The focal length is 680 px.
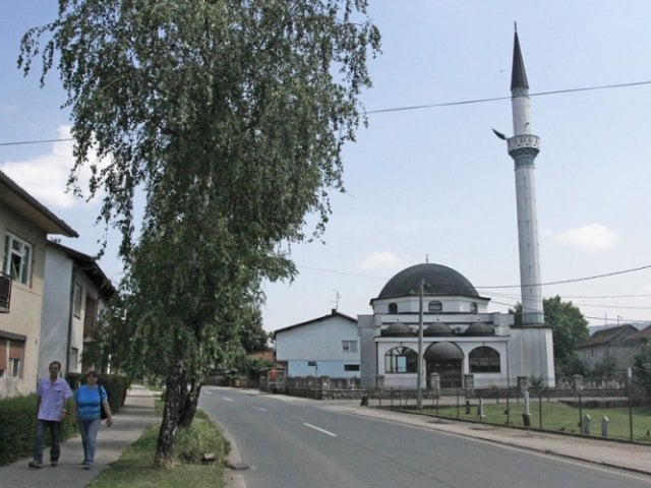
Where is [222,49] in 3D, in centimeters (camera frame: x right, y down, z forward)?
(-164, -310, 1082)

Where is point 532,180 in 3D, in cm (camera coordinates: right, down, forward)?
(1905, -585, 6250)

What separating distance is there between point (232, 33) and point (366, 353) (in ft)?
196

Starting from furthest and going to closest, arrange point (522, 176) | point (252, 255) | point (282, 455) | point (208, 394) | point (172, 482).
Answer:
point (522, 176)
point (208, 394)
point (282, 455)
point (252, 255)
point (172, 482)

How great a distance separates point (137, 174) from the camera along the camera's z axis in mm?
11810

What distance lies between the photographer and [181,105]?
1022 centimetres

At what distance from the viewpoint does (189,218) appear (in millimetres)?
11371

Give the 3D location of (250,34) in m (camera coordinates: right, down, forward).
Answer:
(-1.21, -3.40, 11.01)

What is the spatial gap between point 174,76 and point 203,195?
2.01m

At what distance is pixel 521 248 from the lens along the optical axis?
62223 millimetres

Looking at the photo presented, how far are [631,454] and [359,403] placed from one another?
3163 cm

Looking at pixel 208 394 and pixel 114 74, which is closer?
pixel 114 74

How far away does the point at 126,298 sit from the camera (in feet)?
38.8

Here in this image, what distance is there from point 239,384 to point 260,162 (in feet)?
234

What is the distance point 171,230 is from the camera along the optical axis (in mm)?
11199

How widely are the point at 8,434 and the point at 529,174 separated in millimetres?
57233

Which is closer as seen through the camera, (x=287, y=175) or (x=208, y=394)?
(x=287, y=175)

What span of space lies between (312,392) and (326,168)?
4237 centimetres

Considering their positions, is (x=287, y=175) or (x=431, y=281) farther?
(x=431, y=281)

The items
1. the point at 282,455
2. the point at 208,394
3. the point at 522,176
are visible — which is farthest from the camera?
the point at 522,176

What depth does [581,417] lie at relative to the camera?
22924 mm

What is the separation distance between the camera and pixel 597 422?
95.4 feet

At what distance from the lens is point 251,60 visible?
11.1 meters
